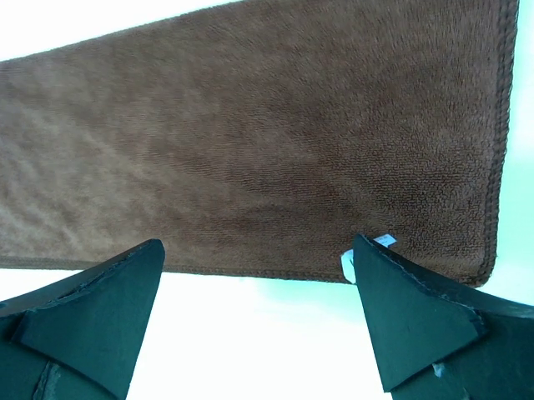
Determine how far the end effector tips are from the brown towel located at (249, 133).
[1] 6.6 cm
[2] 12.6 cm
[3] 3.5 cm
1

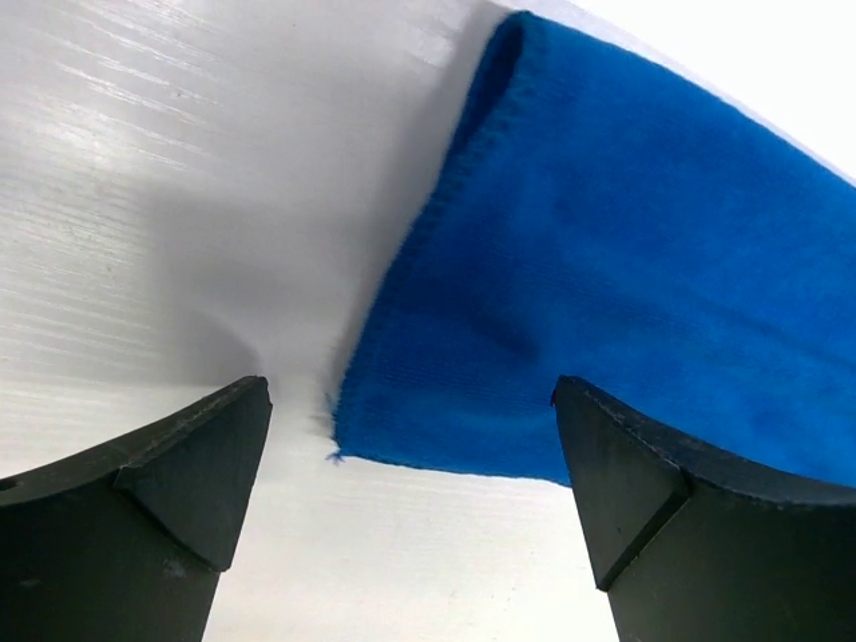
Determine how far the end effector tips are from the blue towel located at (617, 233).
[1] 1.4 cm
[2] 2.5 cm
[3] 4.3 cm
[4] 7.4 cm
4

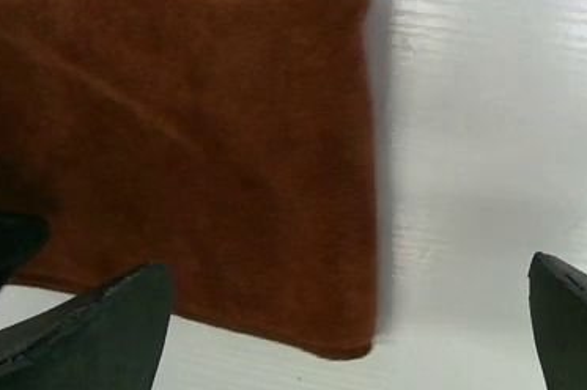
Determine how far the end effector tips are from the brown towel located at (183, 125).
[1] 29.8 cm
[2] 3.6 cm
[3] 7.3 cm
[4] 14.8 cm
4

